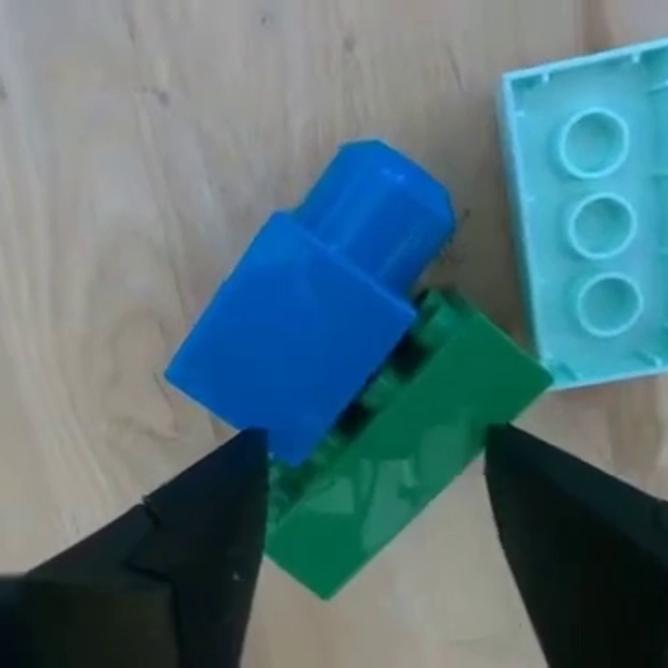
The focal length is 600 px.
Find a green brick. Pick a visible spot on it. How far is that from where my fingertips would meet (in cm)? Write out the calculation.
Where the fingertips would meet: at (374, 445), depth ≈ 11.0 cm
Green brick: at (414, 448), depth ≈ 11.8 cm
Ahead = object depth - fingertip depth = 11.8 - 11.0 = 0.8 cm
Right of the fingertips ≈ 0.9 cm
Down from the fingertips ≈ 0.2 cm
Straight-line distance = √(ahead² + right² + down²) = √(0.8² + 0.9² + 0.2²) = 1.2 cm
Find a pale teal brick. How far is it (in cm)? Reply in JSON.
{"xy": [596, 214], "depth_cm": 11.6}
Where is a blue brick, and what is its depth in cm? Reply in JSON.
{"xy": [314, 305], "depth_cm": 10.6}
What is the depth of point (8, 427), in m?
0.153
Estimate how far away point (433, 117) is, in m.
0.126
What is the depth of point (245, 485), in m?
0.085
